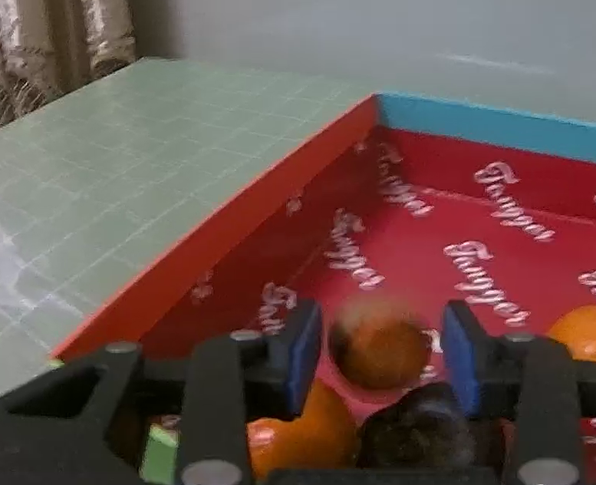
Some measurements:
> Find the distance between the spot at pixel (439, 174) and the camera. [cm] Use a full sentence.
The depth of the spot at pixel (439, 174) is 31.8 centimetres.
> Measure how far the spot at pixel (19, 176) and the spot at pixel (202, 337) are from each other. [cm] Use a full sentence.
Taking depth into account, the spot at pixel (19, 176) and the spot at pixel (202, 337) are 25.8 centimetres apart.
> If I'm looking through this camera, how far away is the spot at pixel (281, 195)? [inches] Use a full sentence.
Measured from the camera, the spot at pixel (281, 195) is 9.9 inches away.
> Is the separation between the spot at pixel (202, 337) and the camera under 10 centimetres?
no
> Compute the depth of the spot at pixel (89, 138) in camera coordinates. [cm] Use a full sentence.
Relative to the camera, the spot at pixel (89, 138) sits at a depth of 44.4 centimetres.
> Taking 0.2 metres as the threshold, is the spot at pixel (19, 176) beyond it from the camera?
yes
